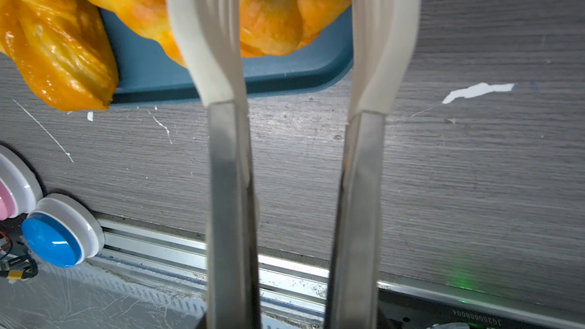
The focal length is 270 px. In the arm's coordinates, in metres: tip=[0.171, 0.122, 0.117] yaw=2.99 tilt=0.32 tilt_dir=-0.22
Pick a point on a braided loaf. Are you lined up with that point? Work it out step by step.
Braided loaf: at (35, 17)
Going straight down, the gripper lands at: (339, 143)
Gap right in the image ≈ -0.182 m
Gap up in the image ≈ 0.077 m
Image right, in the arm's axes = (cos(yaw), sin(yaw)) = (cos(2.99), sin(2.99)) = (-0.989, 0.151)
Image up, in the arm's axes = (-sin(yaw), cos(yaw)) = (-0.151, -0.989)
Move = gap right × image right + gap up × image up = -0.182 × (-0.989, 0.151) + 0.077 × (-0.151, -0.989) = (0.168, -0.104) m
New position = tip + move = (0.171, 0.122) + (0.168, -0.104) = (0.339, 0.018) m
Distance to move = √(0.168² + (-0.104)²) = 0.198 m
Lined up (within 0.02 m)? 0.198 ≥ 0.02, so no
